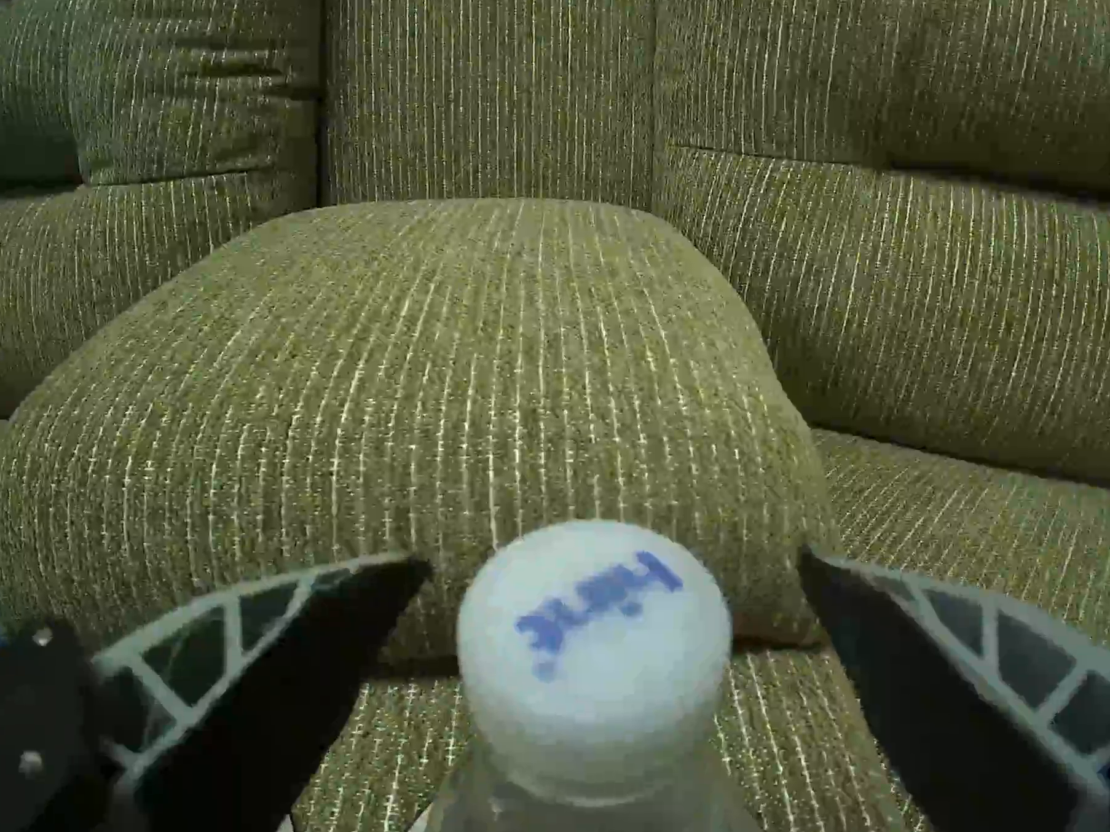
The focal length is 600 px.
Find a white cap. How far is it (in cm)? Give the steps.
Pixel: (590, 628)
Edges: (594, 521), (594, 794)
Apparent size = 794 - 521 = 273 px
True size: about 3.4 cm
Depth = focal length * true size / apparent size = 600 * 3.4 / 273 = 7.5 cm
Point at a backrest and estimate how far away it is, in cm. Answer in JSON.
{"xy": [77, 2], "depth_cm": 35.3}
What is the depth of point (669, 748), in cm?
6.5
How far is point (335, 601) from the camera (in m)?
0.087
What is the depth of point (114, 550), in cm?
16.6
